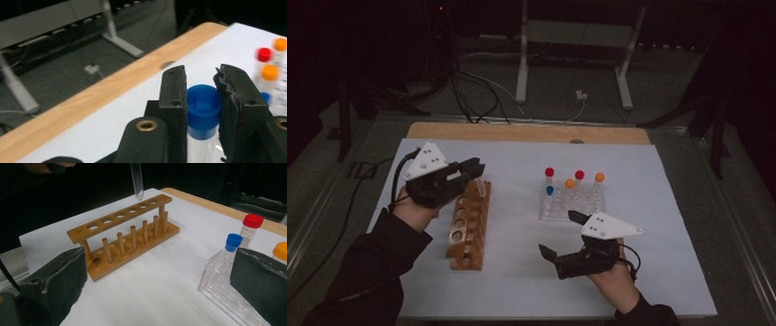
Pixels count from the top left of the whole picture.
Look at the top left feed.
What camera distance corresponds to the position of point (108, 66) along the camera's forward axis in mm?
1721

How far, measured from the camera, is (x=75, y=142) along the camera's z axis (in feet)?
1.338

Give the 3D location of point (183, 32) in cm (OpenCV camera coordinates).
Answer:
(27.7, -33.2, 165.4)

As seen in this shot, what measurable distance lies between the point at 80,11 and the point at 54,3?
210mm

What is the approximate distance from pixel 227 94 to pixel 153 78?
1.417 ft

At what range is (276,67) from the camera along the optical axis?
11.29 inches

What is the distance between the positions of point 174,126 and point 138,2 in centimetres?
264.1

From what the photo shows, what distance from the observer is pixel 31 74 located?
178.7 cm

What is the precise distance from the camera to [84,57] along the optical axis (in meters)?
1.860

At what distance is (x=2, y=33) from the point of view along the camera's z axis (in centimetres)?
158.8

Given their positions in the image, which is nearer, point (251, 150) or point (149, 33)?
point (251, 150)

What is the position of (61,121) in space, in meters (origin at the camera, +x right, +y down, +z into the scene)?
(-0.147, 0.073, 0.481)

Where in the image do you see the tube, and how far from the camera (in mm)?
(199, 130), 88 mm

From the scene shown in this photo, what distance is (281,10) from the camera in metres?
1.029

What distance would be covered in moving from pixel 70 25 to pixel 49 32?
19.4 centimetres

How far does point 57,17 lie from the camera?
1.729m

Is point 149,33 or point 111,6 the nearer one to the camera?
point 149,33

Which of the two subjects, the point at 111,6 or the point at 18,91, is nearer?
the point at 18,91
